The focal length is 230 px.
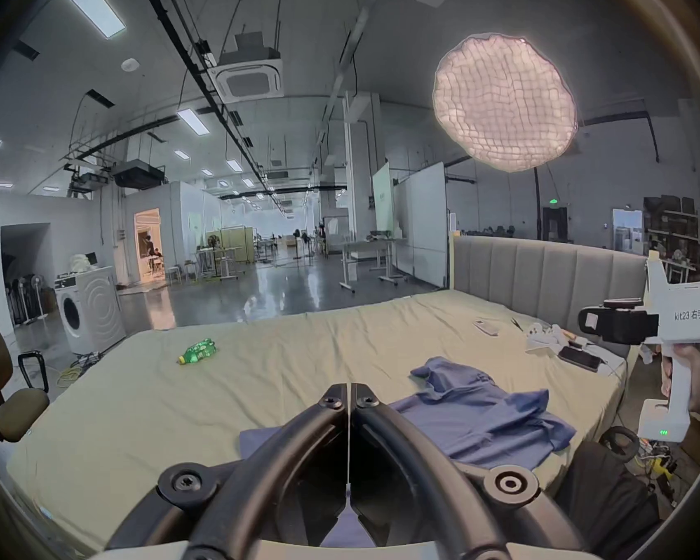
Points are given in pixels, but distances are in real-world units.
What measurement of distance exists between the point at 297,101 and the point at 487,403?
7820mm

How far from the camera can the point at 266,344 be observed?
0.87 metres

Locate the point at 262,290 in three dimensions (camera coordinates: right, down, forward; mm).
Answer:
(-1548, 191, 3986)

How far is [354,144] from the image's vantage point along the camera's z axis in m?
5.93

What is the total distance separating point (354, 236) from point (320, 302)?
11.973ft

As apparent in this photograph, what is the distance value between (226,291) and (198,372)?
3.93m

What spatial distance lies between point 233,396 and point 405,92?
795.4 centimetres

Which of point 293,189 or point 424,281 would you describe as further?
point 293,189

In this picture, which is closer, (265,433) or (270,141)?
(265,433)

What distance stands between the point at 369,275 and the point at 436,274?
1617 mm

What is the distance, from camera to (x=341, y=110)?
5971 mm

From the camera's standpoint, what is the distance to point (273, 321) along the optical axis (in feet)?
3.67

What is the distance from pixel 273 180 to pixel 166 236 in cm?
406.0

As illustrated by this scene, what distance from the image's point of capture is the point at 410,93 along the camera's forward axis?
5476 mm

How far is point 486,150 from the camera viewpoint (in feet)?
3.82

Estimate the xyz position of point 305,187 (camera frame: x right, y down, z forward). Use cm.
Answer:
(-150.6, -315.3, 754.7)

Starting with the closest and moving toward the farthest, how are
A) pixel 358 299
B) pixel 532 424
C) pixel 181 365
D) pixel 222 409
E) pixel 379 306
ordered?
pixel 532 424 → pixel 222 409 → pixel 181 365 → pixel 379 306 → pixel 358 299

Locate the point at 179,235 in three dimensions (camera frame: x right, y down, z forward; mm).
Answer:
(-4985, -1323, 5656)

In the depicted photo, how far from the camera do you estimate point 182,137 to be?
507.5 centimetres

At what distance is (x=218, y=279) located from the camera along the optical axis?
5183 millimetres

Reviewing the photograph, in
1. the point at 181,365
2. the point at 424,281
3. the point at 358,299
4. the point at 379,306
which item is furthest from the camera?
the point at 424,281

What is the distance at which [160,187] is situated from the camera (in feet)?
17.16

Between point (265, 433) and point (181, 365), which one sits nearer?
point (265, 433)
